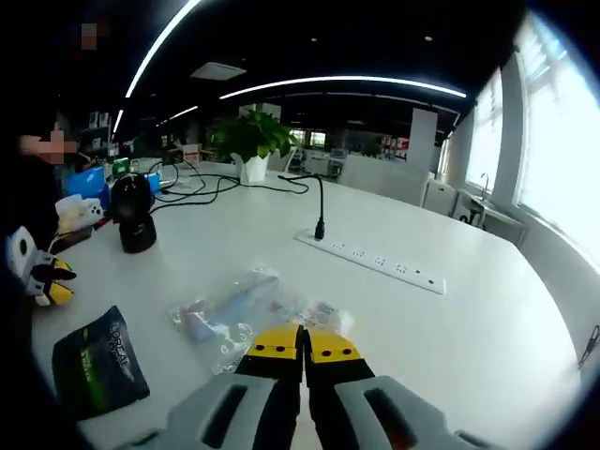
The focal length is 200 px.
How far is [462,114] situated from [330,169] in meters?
3.604

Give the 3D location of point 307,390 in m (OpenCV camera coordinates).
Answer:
(-0.003, 0.131, 0.125)

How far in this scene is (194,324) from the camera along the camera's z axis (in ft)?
0.553

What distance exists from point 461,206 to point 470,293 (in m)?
2.184

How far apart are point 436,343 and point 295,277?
8.20 inches

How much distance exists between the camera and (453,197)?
2.094 m

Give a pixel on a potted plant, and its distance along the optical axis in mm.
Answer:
(251, 141), 668 mm

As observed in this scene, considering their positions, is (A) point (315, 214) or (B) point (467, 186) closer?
(A) point (315, 214)

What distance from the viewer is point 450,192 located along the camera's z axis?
85.20 inches

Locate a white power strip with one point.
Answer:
[375,258]

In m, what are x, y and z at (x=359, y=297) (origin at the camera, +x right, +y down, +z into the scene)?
(0.064, 0.088, 0.248)

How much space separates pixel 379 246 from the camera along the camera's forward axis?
392mm

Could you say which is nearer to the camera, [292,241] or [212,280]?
[212,280]

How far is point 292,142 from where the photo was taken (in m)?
0.768

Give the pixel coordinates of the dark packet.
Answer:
[98,361]

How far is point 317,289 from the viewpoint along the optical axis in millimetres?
257

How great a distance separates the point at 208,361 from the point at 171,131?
252.69 inches

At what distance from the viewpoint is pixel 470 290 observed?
0.868 ft

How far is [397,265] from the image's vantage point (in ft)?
1.077

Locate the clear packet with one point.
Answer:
(230, 314)
